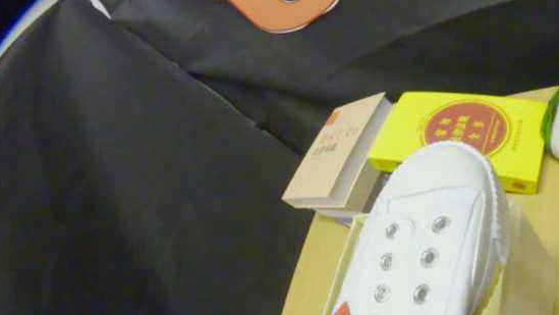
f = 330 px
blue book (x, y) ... not visible
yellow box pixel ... 477,133
